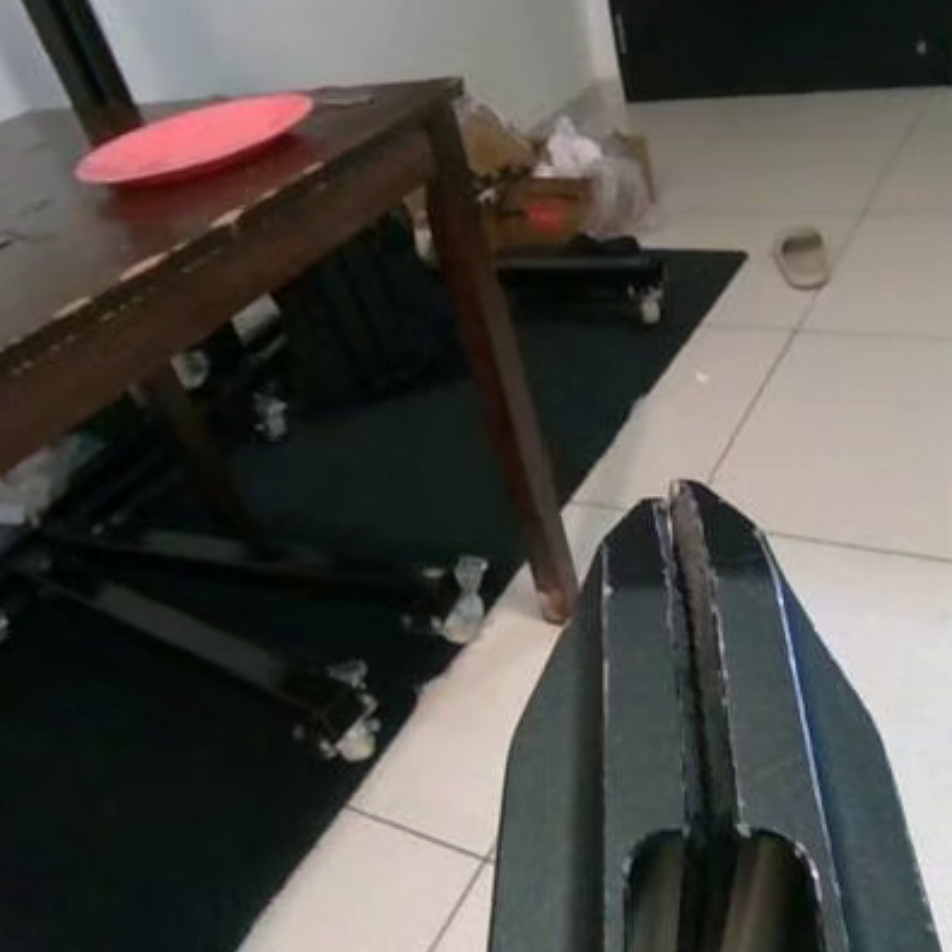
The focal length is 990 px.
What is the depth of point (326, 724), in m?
0.981
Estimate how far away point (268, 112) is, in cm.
87.5
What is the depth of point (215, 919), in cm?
92.4
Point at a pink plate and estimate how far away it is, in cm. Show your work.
Location: (210, 136)
Edge pixels: (78, 175), (310, 109)
Apparent size = √((310 − 78)² + (175 − 109)²) = 241 px
Real size ≈ 19.6 cm
Depth = focal length × real size ÷ apparent size = 990 × 19.6 ÷ 241 = 80.5 cm
